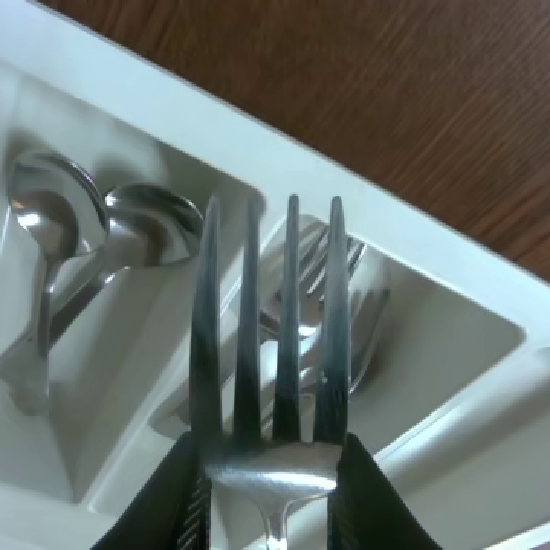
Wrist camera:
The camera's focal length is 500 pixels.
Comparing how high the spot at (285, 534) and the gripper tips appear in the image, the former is lower.
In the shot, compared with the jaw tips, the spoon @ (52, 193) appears higher.
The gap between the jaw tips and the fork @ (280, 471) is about 0.7 cm.
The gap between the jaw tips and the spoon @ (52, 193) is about 13.3 cm.
